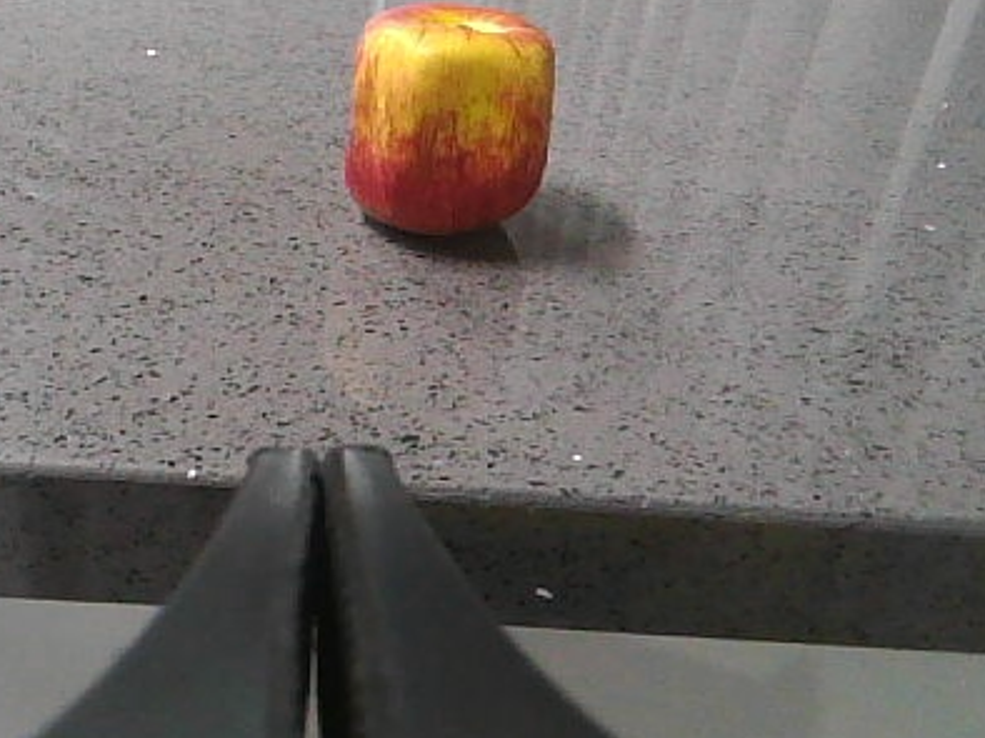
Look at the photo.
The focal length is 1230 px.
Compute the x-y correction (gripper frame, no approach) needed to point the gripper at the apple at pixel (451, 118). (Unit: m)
It's 0.041m right and 0.029m down in the gripper's frame.
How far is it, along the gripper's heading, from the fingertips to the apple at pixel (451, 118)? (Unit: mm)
Still 248mm.
